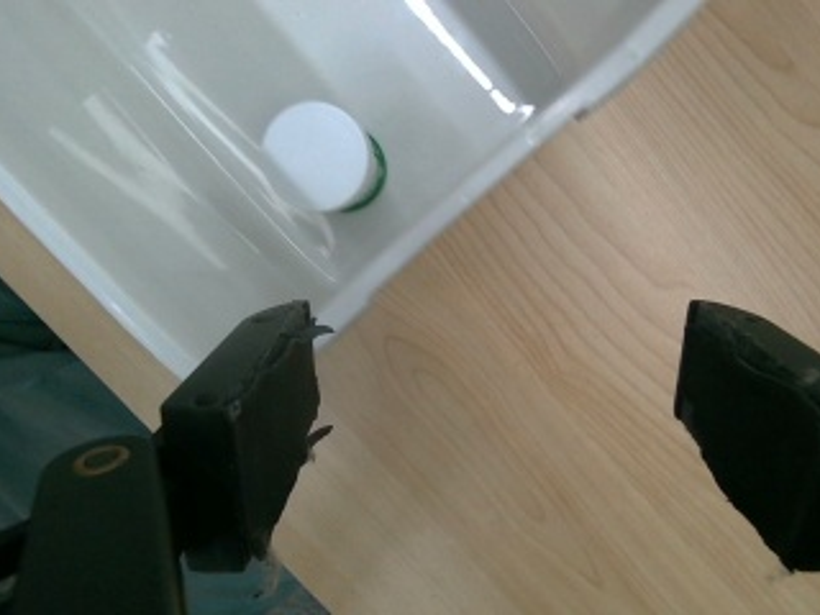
Question: How far should the jaws open to grab the bottle (centimeters)? Tell me briefly.
Answer: About 3.5 cm, judging by the image.

Question: Please tell me the depth of the bottle as seen from the camera. (Unit: centimeters) Tell me briefly.
Answer: 20.9 cm.

